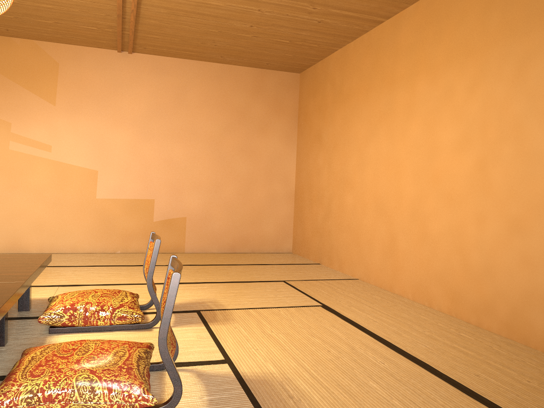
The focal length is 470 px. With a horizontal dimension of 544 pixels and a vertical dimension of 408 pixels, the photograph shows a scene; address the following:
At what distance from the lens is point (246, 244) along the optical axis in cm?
643

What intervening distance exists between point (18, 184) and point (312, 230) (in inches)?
140

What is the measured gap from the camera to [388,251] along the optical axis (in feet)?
14.1

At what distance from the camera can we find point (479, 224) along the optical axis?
3.21 meters

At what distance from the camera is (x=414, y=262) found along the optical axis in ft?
12.8

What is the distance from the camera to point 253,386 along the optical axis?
2074 mm

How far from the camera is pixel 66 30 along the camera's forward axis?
5.08 metres

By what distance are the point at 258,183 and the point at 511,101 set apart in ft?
12.7

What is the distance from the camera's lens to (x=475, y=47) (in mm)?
3298

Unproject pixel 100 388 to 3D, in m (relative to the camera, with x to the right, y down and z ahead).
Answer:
(-0.62, 0.63, 1.71)

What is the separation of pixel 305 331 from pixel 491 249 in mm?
1347

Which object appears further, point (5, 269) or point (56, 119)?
point (56, 119)

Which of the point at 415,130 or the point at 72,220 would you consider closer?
the point at 415,130

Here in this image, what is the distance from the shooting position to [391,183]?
4.26 meters

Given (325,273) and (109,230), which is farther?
(109,230)

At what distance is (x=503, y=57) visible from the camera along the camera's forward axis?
10.0 feet

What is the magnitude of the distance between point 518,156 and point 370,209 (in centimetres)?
181

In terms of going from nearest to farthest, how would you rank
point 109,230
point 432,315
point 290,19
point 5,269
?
1. point 5,269
2. point 432,315
3. point 290,19
4. point 109,230

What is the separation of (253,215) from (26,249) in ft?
9.23

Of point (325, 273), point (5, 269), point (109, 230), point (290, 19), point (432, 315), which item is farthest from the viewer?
point (109, 230)

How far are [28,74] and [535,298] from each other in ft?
18.3

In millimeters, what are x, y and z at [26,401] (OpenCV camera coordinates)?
(-848, 652, 1630)

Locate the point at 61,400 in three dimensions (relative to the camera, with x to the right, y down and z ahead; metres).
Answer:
(-0.74, 0.66, 1.67)
